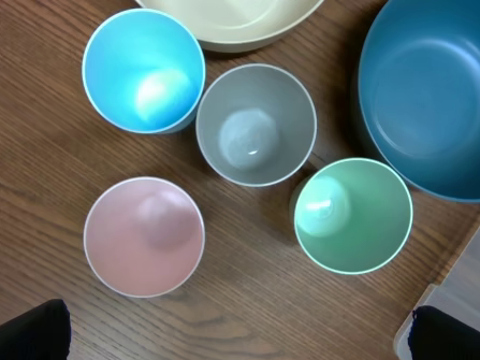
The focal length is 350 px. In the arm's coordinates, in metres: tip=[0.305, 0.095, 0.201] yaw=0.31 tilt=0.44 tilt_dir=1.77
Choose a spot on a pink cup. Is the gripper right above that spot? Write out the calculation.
Pink cup: at (145, 234)
Going straight down, the gripper lands at: (229, 227)
Offset right in the picture ≈ -0.072 m
Offset up in the picture ≈ -0.005 m
Picture right, in the arm's axes = (cos(yaw), sin(yaw)) = (cos(0.31), sin(0.31)) = (0.952, 0.305)
Picture up, in the arm's axes = (-sin(yaw), cos(yaw)) = (-0.305, 0.952)
Move = offset right × picture right + offset up × picture up = -0.072 × (0.952, 0.305) + (-0.005) × (-0.305, 0.952) = (-0.067, -0.027) m
Target = tip + move = (0.305, 0.095) + (-0.067, -0.027) = (0.238, 0.068) m
Length of the move = √((-0.067)² + (-0.027)²) = 0.072 m
Lined up (within 0.02 m)? 0.072 ≥ 0.02, so no
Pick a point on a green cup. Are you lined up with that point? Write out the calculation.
Green cup: at (350, 204)
Going straight down, the gripper lands at: (229, 227)
Offset right in the picture ≈ 0.105 m
Offset up in the picture ≈ 0.022 m
Picture right, in the arm's axes = (cos(yaw), sin(yaw)) = (cos(0.31), sin(0.31)) = (0.952, 0.305)
Picture up, in the arm's axes = (-sin(yaw), cos(yaw)) = (-0.305, 0.952)
Move = offset right × picture right + offset up × picture up = 0.105 × (0.952, 0.305) + 0.022 × (-0.305, 0.952) = (0.093, 0.053) m
Target = tip + move = (0.305, 0.095) + (0.093, 0.053) = (0.398, 0.148) m
Length of the move = √(0.093² + 0.053²) = 0.107 m
Lined up (within 0.02 m)? 0.107 ≥ 0.02, so no
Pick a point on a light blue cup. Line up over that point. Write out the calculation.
Light blue cup: at (142, 63)
Going straight down, the gripper lands at: (229, 227)
Offset right in the picture ≈ -0.072 m
Offset up in the picture ≈ 0.133 m
Picture right, in the arm's axes = (cos(yaw), sin(yaw)) = (cos(0.31), sin(0.31)) = (0.952, 0.305)
Picture up, in the arm's axes = (-sin(yaw), cos(yaw)) = (-0.305, 0.952)
Move = offset right × picture right + offset up × picture up = -0.072 × (0.952, 0.305) + 0.133 × (-0.305, 0.952) = (-0.109, 0.105) m
Target = tip + move = (0.305, 0.095) + (-0.109, 0.105) = (0.196, 0.200) m
Length of the move = √((-0.109)² + 0.105²) = 0.151 m
Lined up to begin with (within 0.02 m)? 0.151 ≥ 0.02, so no
